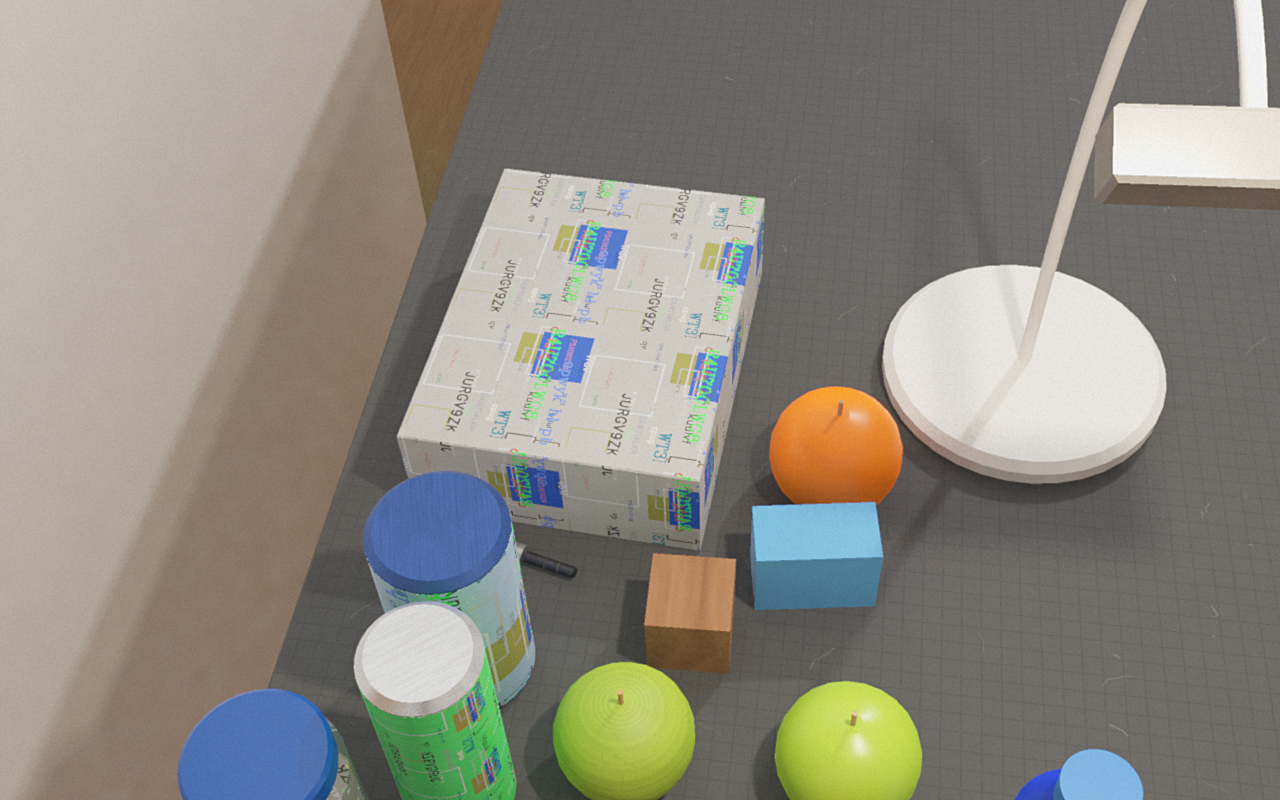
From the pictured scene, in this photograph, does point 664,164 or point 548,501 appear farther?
point 664,164

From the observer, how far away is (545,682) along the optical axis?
2.376 feet

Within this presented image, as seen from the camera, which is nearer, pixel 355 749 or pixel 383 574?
pixel 383 574

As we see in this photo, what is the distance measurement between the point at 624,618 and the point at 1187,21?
0.636 m

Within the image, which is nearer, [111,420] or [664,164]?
[664,164]

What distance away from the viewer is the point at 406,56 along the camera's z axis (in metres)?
2.534

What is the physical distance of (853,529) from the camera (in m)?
0.721

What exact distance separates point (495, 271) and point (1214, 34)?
571 mm

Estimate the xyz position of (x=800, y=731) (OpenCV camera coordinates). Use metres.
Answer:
(0.072, 0.148, 0.644)

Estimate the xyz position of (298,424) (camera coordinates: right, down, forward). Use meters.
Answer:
(-0.408, 0.029, 1.724)

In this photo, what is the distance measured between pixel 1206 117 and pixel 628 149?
1.909ft

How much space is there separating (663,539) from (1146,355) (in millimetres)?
298

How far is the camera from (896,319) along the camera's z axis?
0.851 metres

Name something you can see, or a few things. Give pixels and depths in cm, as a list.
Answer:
- can (435, 704): 57.2 cm
- cube (690, 613): 69.9 cm

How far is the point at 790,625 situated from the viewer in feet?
2.428

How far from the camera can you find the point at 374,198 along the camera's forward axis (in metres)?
1.934

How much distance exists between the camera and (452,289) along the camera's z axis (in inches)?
35.51

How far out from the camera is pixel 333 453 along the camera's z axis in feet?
6.101
